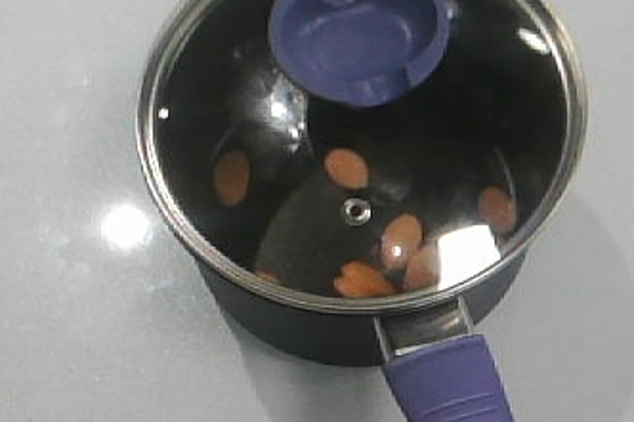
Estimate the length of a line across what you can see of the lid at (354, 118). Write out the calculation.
Actual size ≈ 16.8 cm
Edges: (138, 118), (583, 118)
Apparent size = 583 - 138 = 445 px
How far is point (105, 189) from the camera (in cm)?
45.4
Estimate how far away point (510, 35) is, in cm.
36.4
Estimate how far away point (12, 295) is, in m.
0.433
